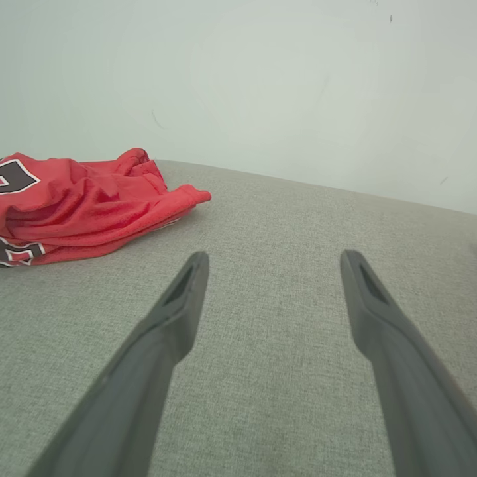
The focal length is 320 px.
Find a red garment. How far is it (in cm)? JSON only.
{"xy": [36, 212], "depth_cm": 24.4}
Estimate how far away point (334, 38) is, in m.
0.53
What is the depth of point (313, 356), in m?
0.22
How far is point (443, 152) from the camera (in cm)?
59.6
